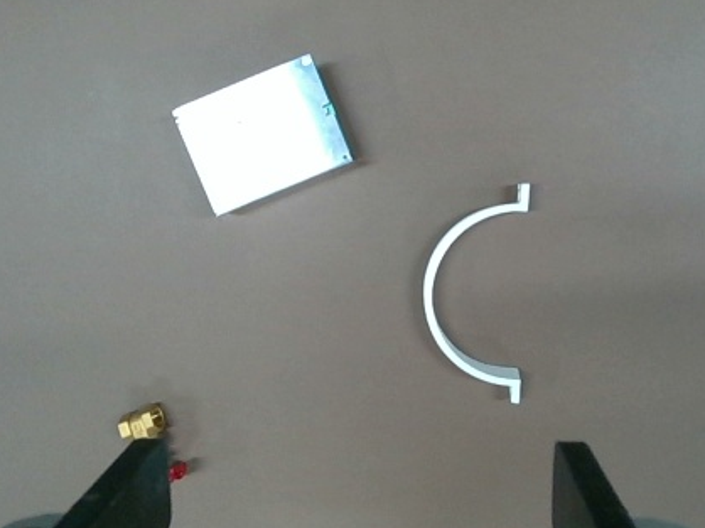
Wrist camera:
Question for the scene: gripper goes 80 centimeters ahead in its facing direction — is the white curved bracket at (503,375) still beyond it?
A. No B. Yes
A. No
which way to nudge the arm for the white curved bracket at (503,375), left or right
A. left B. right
B. right
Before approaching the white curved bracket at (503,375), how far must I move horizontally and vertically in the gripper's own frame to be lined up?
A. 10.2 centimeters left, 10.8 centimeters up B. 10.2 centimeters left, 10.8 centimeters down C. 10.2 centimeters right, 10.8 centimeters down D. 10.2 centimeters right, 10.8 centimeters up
C. 10.2 centimeters right, 10.8 centimeters down
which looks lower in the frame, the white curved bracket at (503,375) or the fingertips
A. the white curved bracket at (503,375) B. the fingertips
B. the fingertips
